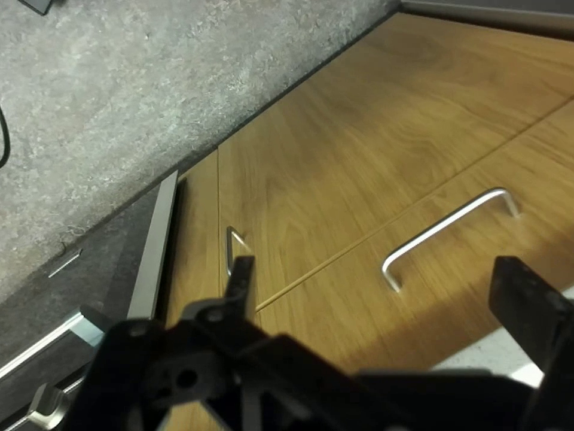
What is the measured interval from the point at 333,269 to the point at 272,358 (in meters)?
0.313

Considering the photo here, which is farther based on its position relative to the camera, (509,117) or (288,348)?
(509,117)

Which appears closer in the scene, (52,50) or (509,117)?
(509,117)

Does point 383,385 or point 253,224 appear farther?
point 253,224

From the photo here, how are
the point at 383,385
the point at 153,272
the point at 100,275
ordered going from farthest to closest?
the point at 100,275, the point at 153,272, the point at 383,385

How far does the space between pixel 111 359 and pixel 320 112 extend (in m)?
0.658

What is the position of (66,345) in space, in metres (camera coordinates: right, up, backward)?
(-0.276, -0.163, -0.547)

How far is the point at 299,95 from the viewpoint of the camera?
2.810 ft

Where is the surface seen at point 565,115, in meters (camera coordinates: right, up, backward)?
(0.232, 0.083, -0.369)

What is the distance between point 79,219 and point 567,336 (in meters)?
1.159

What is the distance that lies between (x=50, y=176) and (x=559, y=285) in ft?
3.515

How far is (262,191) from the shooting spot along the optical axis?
623 mm

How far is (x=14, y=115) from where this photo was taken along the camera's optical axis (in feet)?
3.179

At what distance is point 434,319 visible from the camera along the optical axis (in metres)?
0.298

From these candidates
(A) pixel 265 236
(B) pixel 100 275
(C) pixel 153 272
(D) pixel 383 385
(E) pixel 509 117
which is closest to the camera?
(D) pixel 383 385

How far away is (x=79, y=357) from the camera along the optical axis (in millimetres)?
549

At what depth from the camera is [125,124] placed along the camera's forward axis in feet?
3.335

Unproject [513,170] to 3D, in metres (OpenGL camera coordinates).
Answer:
(0.184, 0.036, -0.357)

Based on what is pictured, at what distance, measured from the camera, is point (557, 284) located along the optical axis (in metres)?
0.266

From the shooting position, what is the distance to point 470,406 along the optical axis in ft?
0.283

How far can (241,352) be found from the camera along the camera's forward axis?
0.312ft

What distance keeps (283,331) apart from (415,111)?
0.315m

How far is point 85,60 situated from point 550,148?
919 mm
